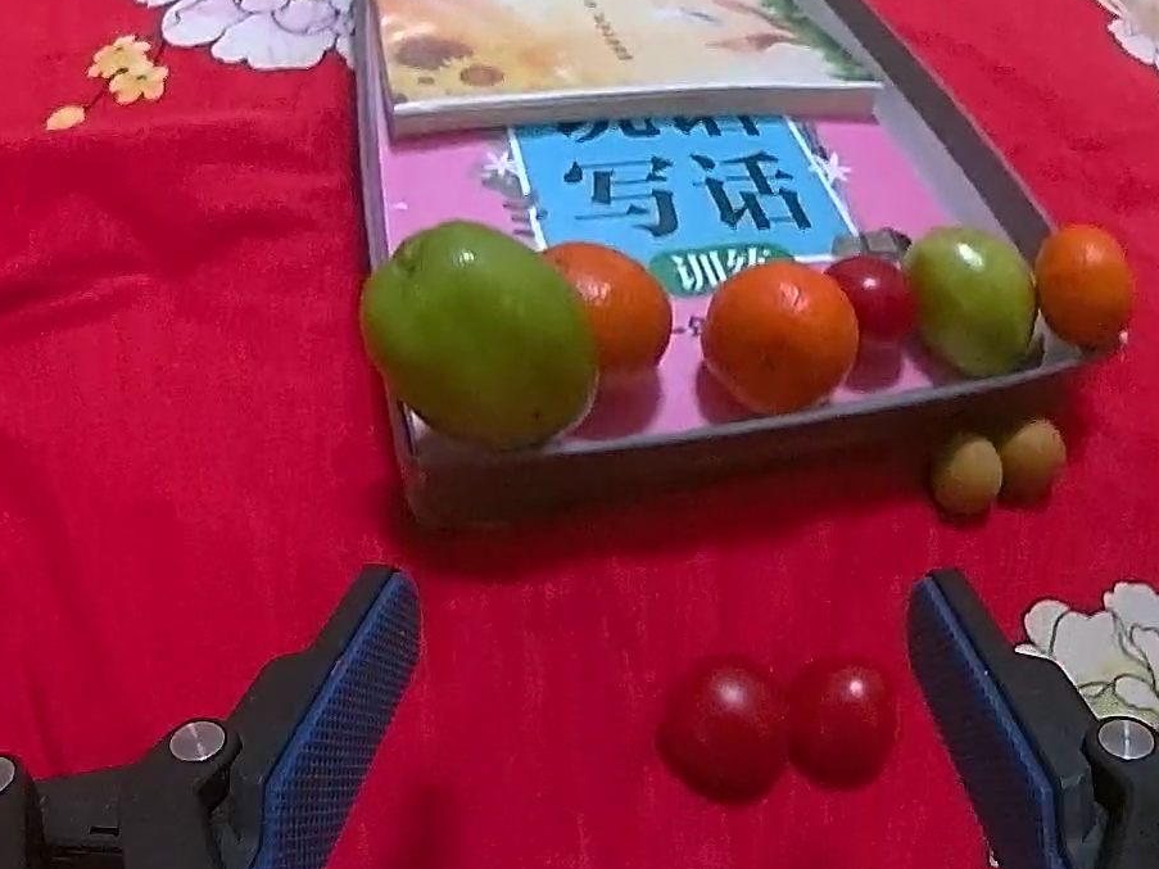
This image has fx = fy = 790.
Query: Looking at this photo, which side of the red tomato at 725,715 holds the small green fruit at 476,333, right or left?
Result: left
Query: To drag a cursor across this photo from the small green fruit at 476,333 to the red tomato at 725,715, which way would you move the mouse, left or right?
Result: right
